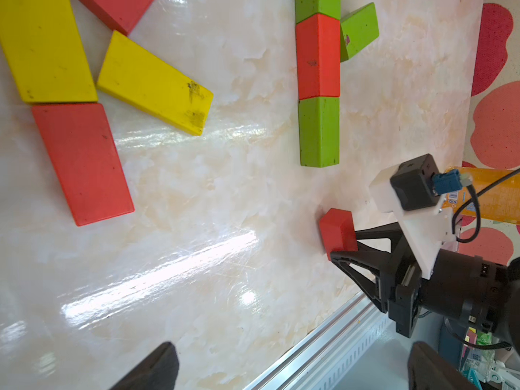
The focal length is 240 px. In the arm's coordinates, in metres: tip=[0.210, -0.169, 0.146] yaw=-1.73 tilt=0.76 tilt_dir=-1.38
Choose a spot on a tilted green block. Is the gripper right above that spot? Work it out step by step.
Tilted green block: pixel (359, 30)
Spot straight below the gripper: (181, 252)
Gap right in the image ~ 0.174 m
Gap up in the image ~ 0.182 m
Image right, in the arm's axes = (cos(yaw), sin(yaw)) = (cos(-1.73), sin(-1.73)) = (-0.159, -0.987)
Image up, in the arm's axes = (-sin(yaw), cos(yaw)) = (0.987, -0.159)
Move = gap right * image right + gap up * image up = 0.174 * (-0.159, -0.987) + 0.182 * (0.987, -0.159) = (0.152, -0.201) m
Goal = tip + move = (0.210, -0.169) + (0.152, -0.201) = (0.362, -0.370) m
Length of the move = sqrt(0.152**2 + (-0.201)**2) = 0.252 m
Lined up (within 0.02 m)? 0.252 >= 0.02, so no
